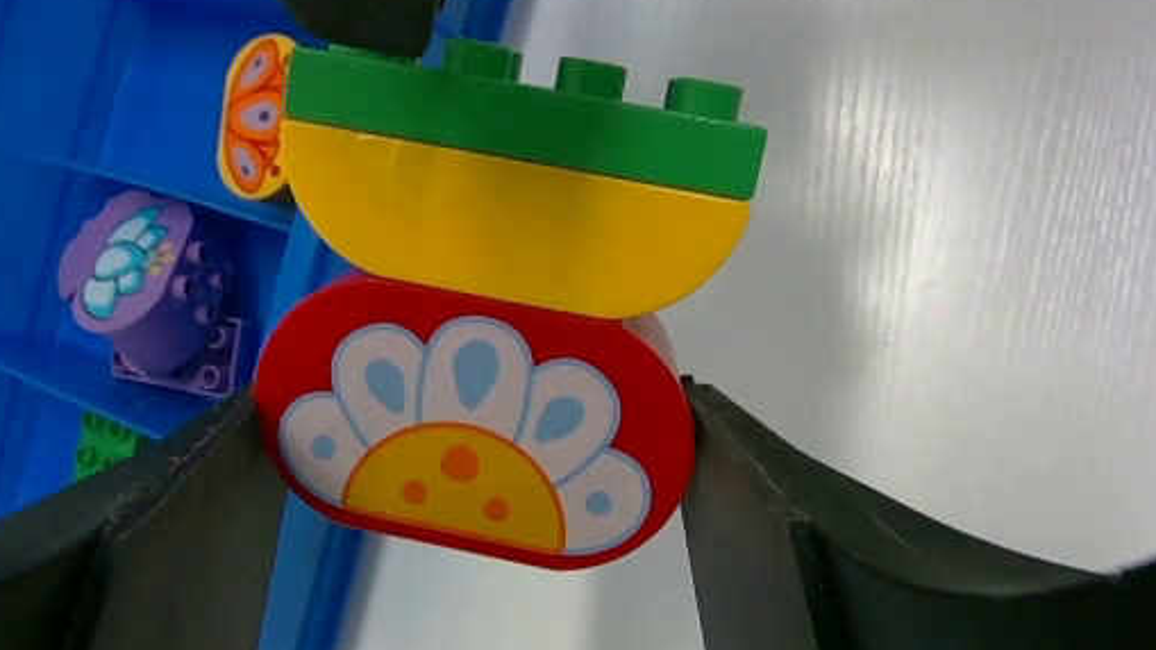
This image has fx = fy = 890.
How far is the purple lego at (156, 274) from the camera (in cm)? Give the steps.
Actual size ≈ 5.4 cm
Edges: (93, 333), (203, 232)
Size in pixels = √((203 - 93)² + (333 - 232)²) = 149 px
Distance = focal length · actual size / size in pixels = 890 · 5.4 / 149 = 32.3 cm
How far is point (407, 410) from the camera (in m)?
0.125
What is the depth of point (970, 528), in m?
0.262
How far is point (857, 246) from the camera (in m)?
0.282
